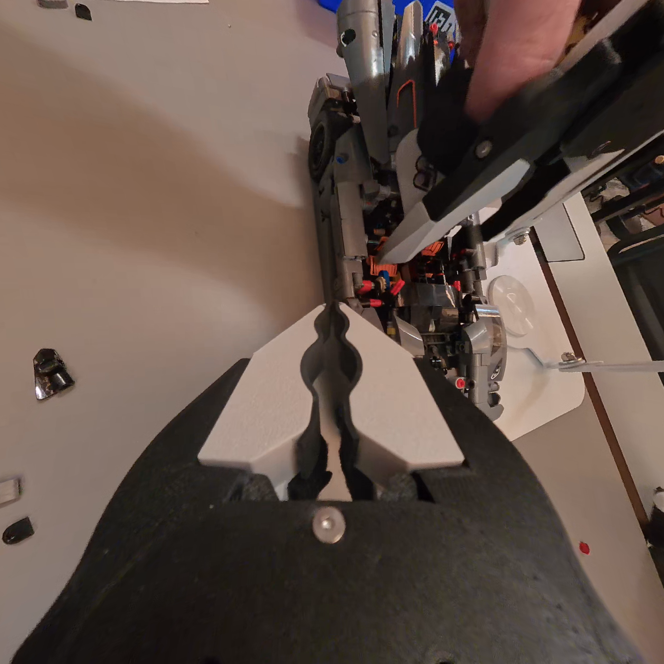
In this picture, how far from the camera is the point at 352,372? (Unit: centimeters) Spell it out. ten centimetres
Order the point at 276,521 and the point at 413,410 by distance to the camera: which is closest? the point at 276,521
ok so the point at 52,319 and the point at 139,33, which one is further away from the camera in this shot the point at 139,33
